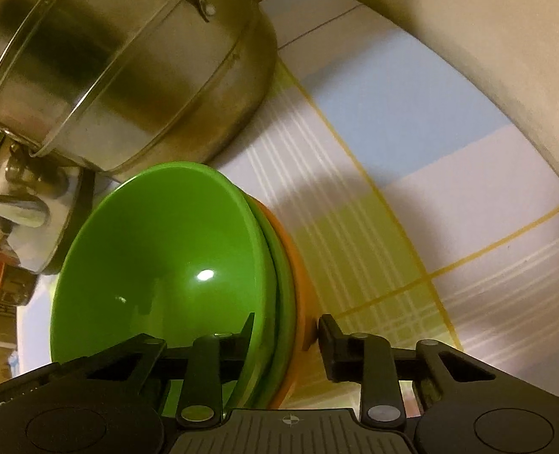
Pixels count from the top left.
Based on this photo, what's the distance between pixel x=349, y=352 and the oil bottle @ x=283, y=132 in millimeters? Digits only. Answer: oil bottle not visible
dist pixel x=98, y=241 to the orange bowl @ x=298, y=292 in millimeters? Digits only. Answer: 134
